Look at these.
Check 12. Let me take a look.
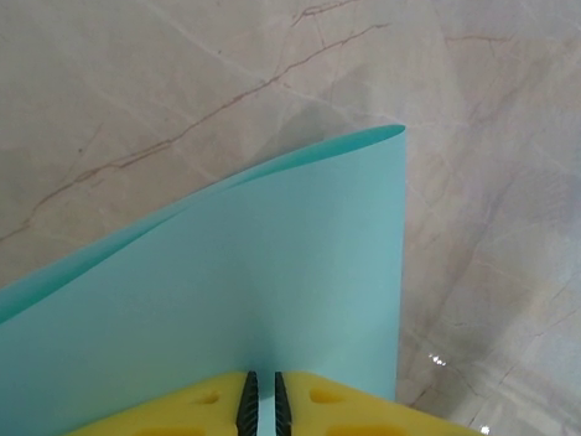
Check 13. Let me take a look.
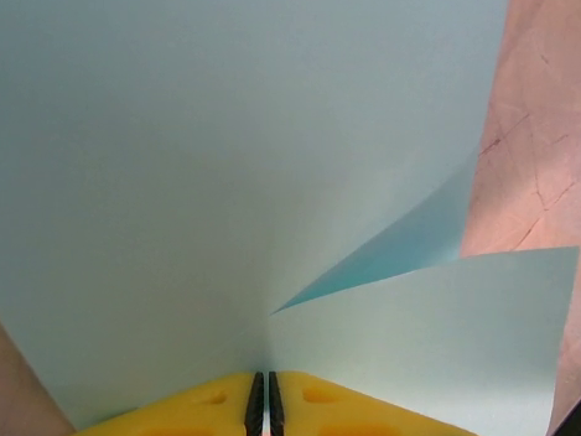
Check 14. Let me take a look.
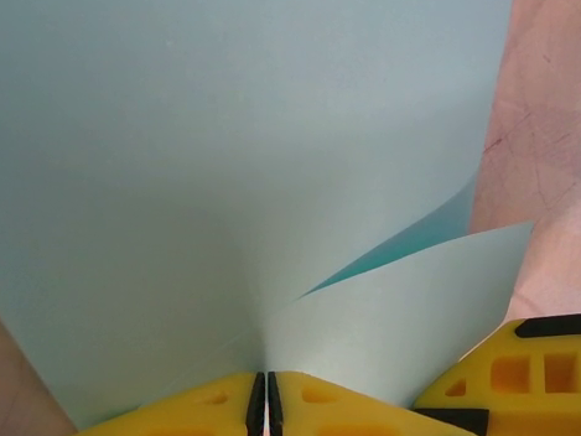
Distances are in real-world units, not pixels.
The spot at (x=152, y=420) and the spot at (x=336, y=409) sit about 2.7 centimetres from each other.
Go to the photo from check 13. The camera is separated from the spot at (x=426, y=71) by 9.1 centimetres.
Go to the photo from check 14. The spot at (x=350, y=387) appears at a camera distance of 11.7 centimetres.
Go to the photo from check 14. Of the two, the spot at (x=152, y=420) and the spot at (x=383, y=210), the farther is the spot at (x=383, y=210).
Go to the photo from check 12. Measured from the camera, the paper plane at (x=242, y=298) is 8.3 centimetres away.
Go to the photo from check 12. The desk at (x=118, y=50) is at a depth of 5.7 centimetres.
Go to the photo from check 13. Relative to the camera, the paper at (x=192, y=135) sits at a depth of 6.3 centimetres.
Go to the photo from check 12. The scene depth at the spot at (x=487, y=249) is 14.6 centimetres.
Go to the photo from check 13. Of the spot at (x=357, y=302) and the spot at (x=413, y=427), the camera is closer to the spot at (x=413, y=427).
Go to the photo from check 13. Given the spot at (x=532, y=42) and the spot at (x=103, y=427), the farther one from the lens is the spot at (x=532, y=42).
